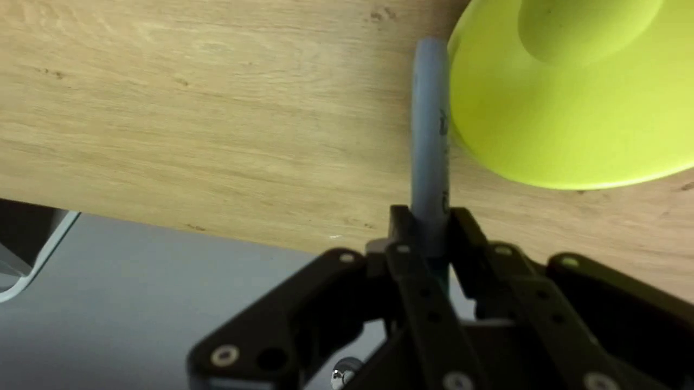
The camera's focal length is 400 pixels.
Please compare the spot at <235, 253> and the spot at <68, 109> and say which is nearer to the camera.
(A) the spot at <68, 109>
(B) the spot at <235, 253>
(A)

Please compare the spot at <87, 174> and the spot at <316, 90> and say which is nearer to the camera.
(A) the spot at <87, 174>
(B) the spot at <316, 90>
(B)

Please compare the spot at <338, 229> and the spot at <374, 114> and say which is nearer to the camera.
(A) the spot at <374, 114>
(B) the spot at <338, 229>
(A)

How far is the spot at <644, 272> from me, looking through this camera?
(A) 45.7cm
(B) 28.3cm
(A)

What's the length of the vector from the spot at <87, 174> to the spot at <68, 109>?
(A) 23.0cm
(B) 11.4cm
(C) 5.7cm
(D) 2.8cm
(B)

